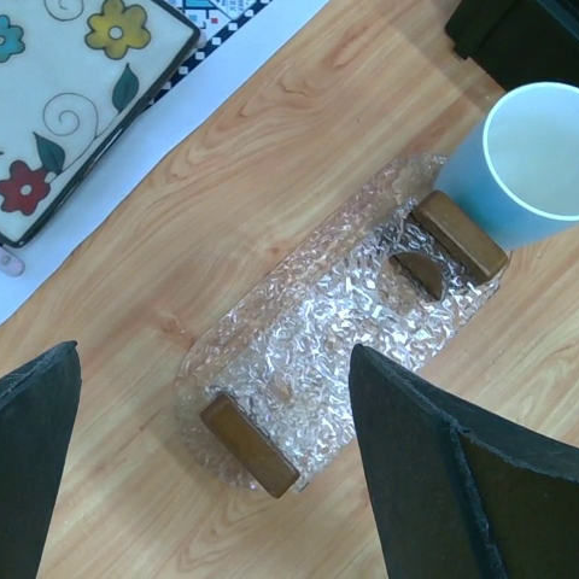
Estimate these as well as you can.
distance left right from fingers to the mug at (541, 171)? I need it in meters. right 0.207 m
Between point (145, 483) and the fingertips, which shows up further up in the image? the fingertips
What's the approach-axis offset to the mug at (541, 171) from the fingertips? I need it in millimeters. 190 mm
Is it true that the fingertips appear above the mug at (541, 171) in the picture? no
